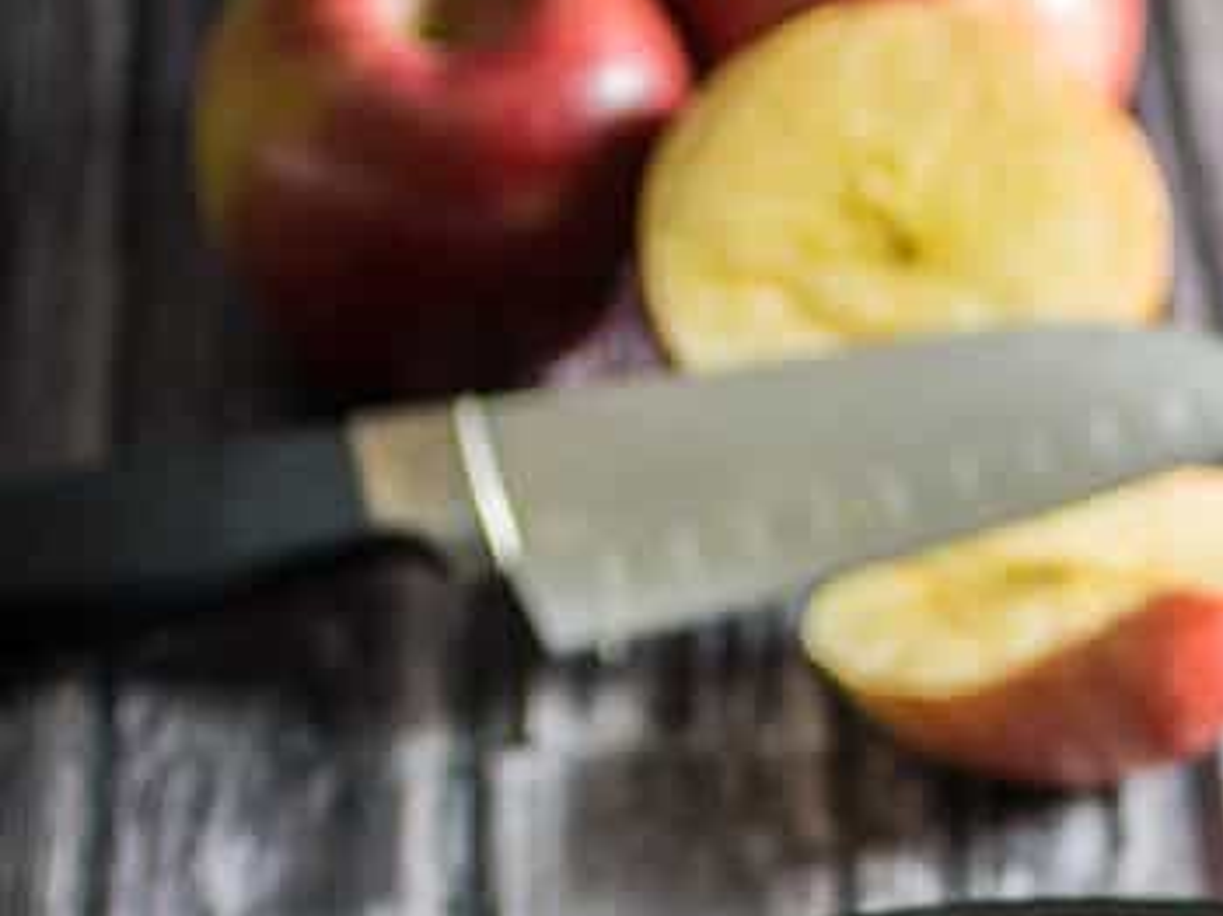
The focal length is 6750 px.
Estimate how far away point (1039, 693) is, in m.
1.023
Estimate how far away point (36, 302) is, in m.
1.139
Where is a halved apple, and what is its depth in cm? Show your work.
Pixel: (896, 187)
Edges: (648, 215), (1151, 166)
Apparent size = √((1151 − 648)² + (215 − 166)²) = 505 px
Physical size ≈ 8.2 cm
Depth = focal length × physical size / apparent size = 6750 × 8.2 / 505 = 109.6 cm
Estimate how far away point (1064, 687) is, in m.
1.022
